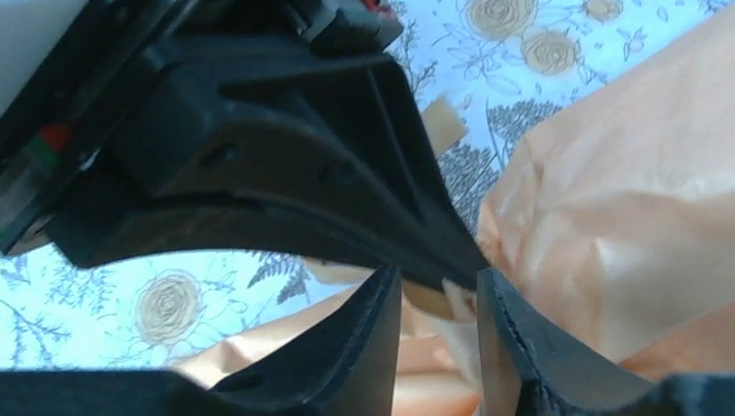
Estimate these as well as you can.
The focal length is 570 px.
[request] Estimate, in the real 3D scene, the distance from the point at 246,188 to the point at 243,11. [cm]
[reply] 4.1
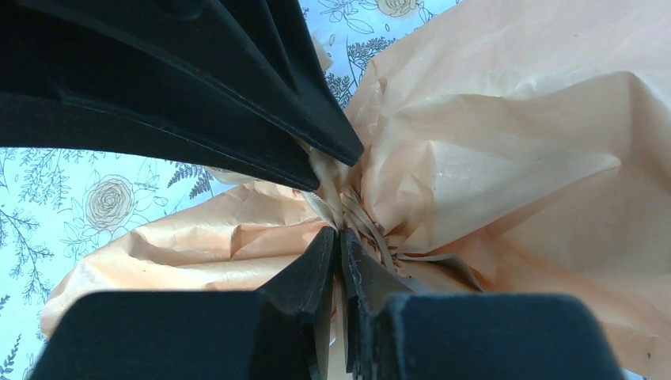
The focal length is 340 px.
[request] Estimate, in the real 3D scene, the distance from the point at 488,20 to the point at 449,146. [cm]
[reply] 4.6
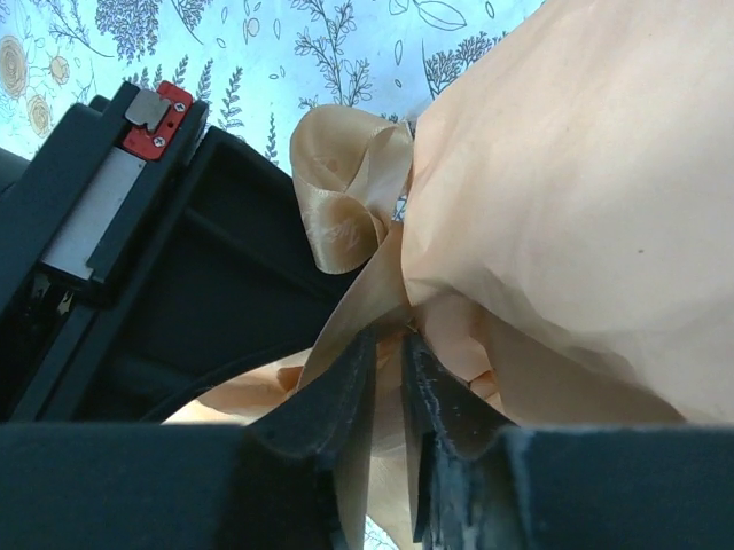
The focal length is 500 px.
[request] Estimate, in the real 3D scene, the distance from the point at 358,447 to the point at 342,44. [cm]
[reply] 16.7
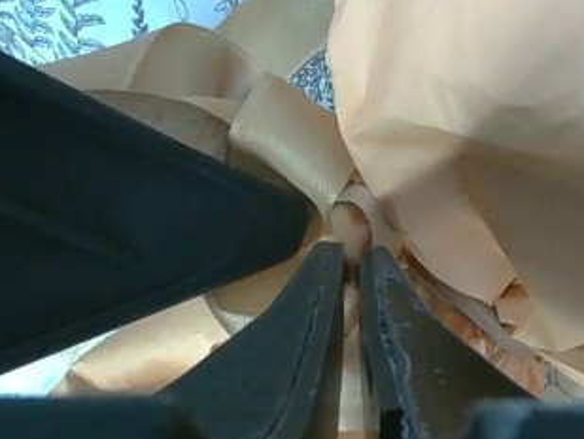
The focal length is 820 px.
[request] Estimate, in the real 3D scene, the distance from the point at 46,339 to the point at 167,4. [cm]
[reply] 13.4
